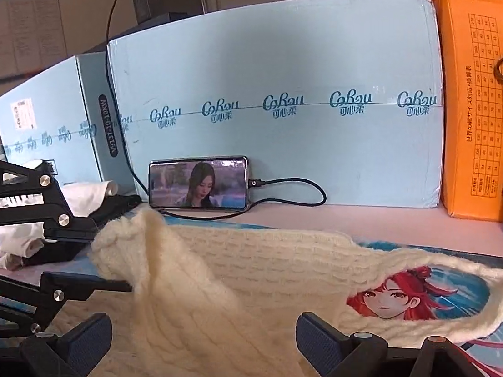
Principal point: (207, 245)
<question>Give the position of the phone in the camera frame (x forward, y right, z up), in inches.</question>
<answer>(18.7, 0.6, 3.0)</answer>
